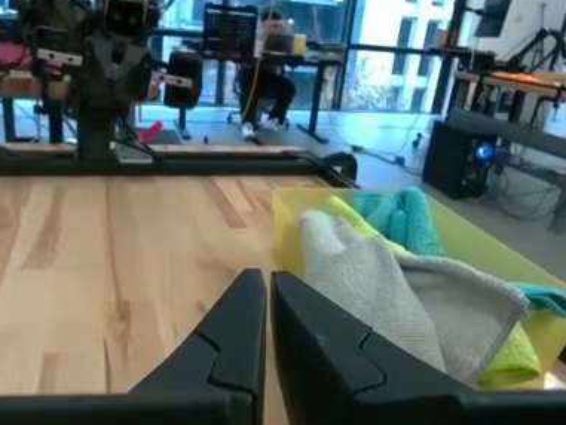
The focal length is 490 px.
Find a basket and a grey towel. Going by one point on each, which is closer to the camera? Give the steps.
Basket: at (470, 245), depth ≈ 45.8 cm
Grey towel: at (434, 305), depth ≈ 30.0 cm
Depths: 30.0 < 45.8
Closer: grey towel
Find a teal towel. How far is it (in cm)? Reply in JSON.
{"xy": [394, 214], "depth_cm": 53.7}
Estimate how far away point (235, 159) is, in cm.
79.5
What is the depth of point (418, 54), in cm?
451.8
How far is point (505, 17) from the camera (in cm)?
375.3
